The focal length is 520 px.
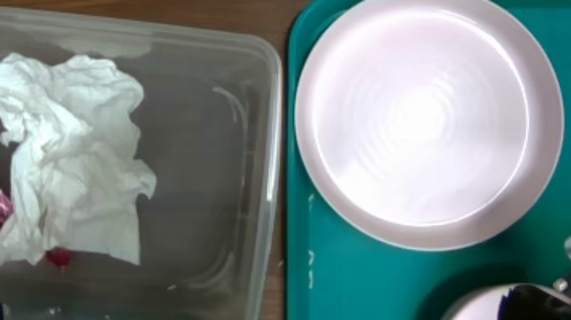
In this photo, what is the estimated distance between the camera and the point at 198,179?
385mm

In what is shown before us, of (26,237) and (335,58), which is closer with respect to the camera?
(26,237)

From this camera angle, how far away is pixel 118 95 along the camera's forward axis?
1.184 feet

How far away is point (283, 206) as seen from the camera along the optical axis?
1.272 ft

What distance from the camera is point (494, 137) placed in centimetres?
38.9

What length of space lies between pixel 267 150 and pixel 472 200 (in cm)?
17.5

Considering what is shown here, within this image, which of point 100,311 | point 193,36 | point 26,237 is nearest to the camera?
point 193,36

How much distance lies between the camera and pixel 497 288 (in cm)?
37.1

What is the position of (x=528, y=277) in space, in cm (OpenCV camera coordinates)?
(17.3, 8.3, 39.1)

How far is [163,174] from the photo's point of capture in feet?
1.260

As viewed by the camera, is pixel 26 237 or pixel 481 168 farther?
pixel 481 168

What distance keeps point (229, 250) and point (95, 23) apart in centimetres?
18.4

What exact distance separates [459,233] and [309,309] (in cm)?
11.9

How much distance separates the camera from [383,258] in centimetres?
38.9

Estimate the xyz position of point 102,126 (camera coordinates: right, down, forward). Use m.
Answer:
(-0.127, -0.023, 0.353)

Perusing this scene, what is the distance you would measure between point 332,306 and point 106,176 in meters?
0.184

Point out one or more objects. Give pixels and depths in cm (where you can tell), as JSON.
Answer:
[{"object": "plate", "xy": [428, 116], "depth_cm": 39.0}, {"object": "napkin", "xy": [66, 158], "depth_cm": 31.9}, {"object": "clear tub", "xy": [203, 103]}]

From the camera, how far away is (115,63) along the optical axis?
362 mm
